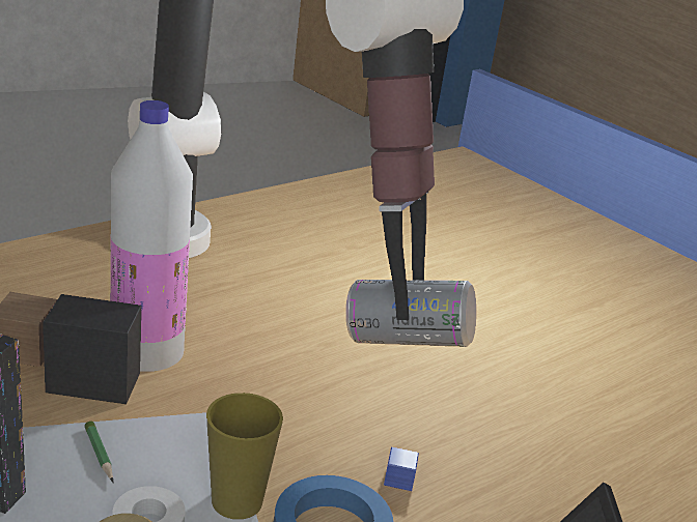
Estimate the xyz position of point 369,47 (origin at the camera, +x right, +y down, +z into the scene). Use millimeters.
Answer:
(19, -196, 874)

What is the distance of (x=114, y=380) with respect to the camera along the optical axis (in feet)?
3.380

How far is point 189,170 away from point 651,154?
33.90 inches

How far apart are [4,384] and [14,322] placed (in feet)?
0.834

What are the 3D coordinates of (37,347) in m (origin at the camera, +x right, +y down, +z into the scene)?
(-0.353, 0.099, 1.072)

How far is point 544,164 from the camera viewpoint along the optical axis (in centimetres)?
174.7

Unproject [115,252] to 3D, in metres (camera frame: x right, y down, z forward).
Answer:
(-0.258, -0.010, 1.046)

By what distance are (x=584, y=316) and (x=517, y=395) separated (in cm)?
24.5

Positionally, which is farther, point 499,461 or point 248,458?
point 499,461

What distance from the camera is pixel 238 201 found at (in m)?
1.542

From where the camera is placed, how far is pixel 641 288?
144.7 cm

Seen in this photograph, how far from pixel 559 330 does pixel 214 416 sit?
582 millimetres

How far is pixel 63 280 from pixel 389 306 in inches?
20.63

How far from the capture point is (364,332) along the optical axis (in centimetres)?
96.1

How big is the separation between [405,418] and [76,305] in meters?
0.390

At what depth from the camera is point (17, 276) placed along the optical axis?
1.254 meters

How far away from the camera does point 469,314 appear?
0.945 meters

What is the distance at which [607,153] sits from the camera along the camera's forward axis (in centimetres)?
163.8

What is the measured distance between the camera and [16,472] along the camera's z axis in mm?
878
